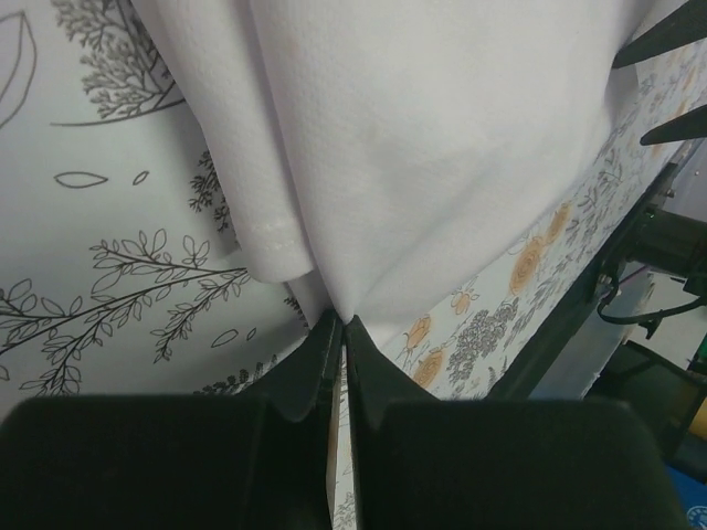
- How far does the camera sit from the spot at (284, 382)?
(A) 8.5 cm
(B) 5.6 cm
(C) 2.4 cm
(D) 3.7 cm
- (A) 8.5 cm
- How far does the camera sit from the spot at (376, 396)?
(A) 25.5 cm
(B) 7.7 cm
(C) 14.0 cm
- (B) 7.7 cm
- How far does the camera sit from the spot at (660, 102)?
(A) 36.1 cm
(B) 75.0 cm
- (A) 36.1 cm
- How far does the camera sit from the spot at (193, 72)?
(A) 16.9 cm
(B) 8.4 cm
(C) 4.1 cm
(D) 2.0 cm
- (B) 8.4 cm
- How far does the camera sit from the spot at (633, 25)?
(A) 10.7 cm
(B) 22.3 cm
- (B) 22.3 cm
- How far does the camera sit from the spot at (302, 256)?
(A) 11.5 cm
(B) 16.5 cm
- (A) 11.5 cm
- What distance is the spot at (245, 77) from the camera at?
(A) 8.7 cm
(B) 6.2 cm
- (A) 8.7 cm
